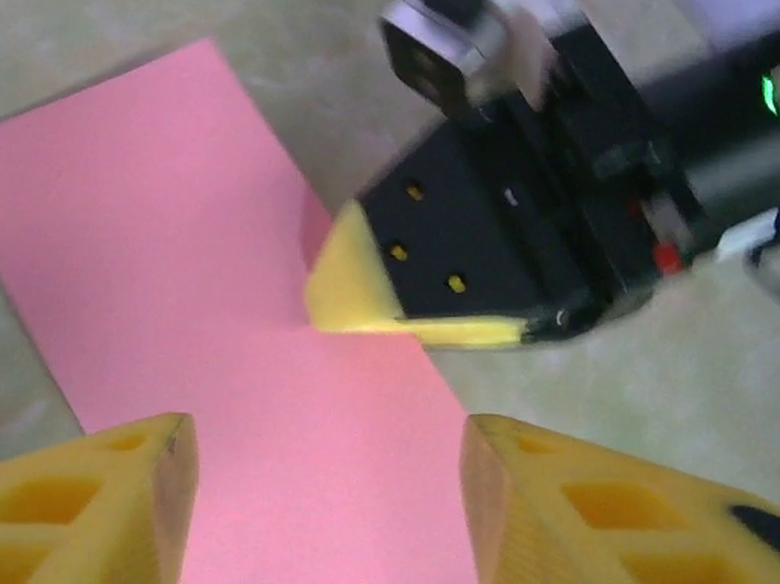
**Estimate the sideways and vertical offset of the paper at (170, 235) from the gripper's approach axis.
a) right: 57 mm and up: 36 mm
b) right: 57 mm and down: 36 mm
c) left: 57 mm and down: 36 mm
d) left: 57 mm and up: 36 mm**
c

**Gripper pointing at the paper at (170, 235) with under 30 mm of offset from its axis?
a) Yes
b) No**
b

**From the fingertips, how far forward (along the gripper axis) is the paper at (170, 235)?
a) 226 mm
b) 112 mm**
b

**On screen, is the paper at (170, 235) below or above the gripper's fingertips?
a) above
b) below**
a

